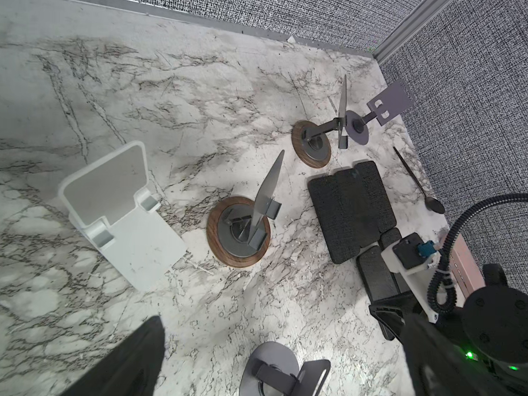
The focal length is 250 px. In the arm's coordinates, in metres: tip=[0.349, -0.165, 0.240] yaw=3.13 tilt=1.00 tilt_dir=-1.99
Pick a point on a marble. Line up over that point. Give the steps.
Marble: at (54, 79)
Spot straight below the gripper: (170, 315)
Offset right in the picture ~ -0.166 m
Offset up in the picture ~ 0.234 m
Picture right, in the arm's axes = (cos(yaw), sin(yaw)) = (cos(3.13), sin(3.13)) = (-1.000, 0.012)
Picture up, in the arm's axes = (-sin(yaw), cos(yaw)) = (-0.012, -1.000)
Move = offset right * picture right + offset up * picture up = -0.166 * (-1.000, 0.012) + 0.234 * (-0.012, -1.000) = (0.163, -0.236) m
Target = tip + move = (0.349, -0.165) + (0.163, -0.236) = (0.512, -0.401) m
Length of the move = sqrt(0.163**2 + (-0.236)**2) = 0.287 m
Already lined up (within 0.02 m)? 0.287 >= 0.02, so no
